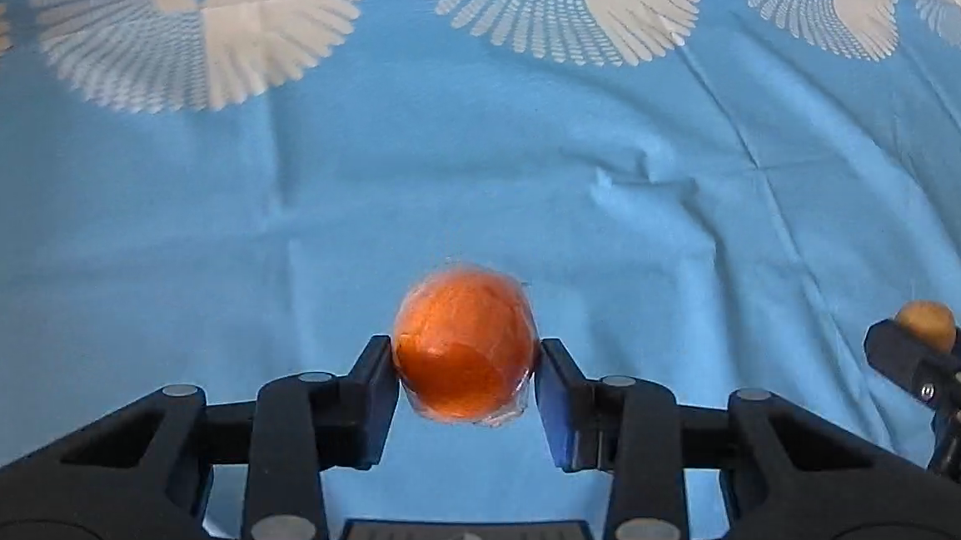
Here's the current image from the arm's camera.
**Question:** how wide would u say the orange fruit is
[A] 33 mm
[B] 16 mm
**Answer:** A

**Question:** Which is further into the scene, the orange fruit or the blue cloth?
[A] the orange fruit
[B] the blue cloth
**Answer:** B

